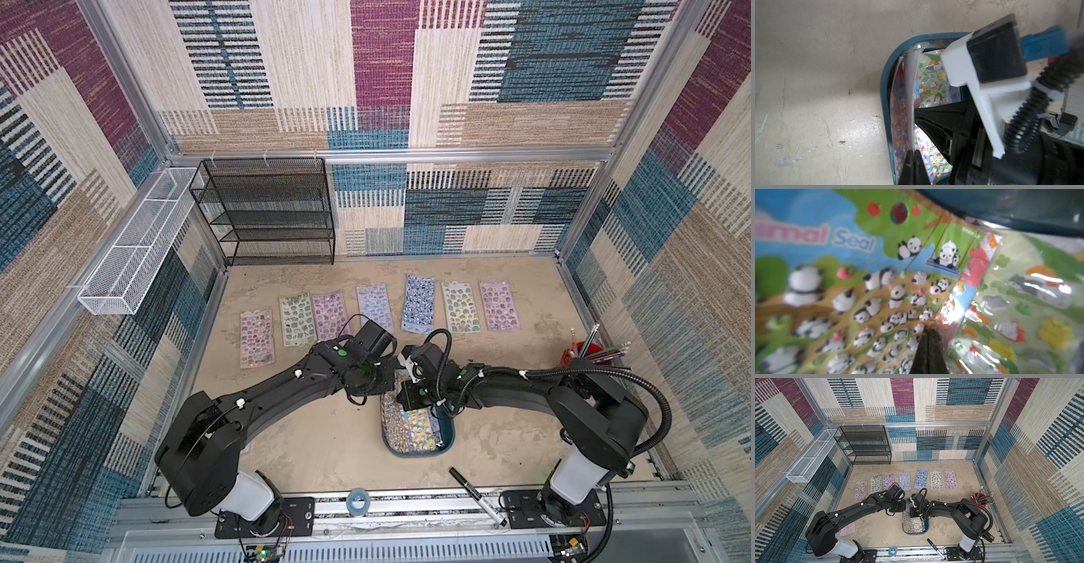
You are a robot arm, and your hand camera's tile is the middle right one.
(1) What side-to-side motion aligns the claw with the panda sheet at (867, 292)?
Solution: Should be 1.2 inches left.
